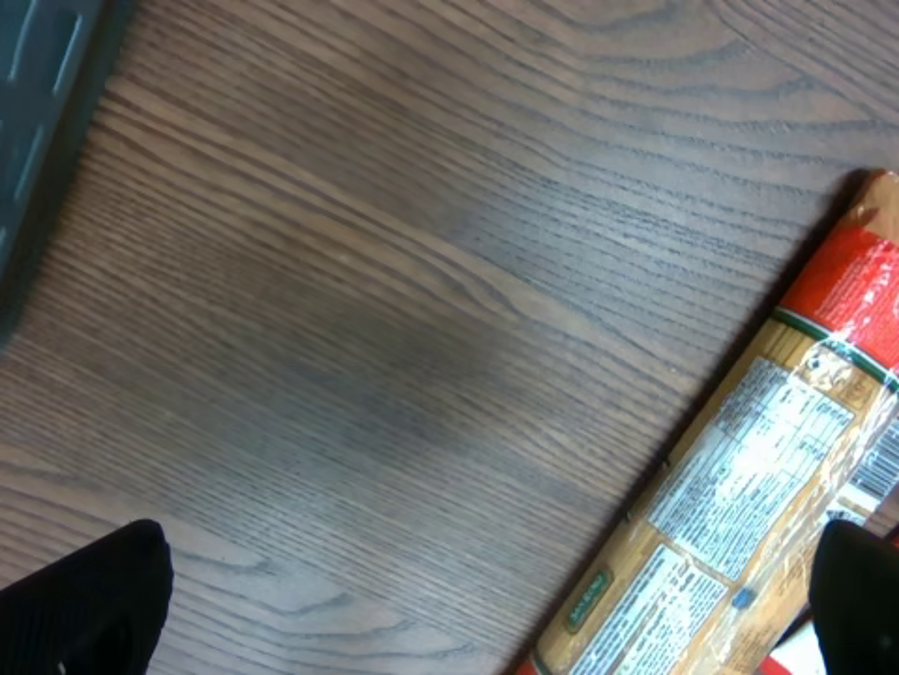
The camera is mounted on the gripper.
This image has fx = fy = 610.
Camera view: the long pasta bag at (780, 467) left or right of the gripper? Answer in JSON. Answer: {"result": "right"}
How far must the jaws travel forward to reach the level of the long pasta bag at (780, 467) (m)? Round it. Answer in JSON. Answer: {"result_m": 0.12}
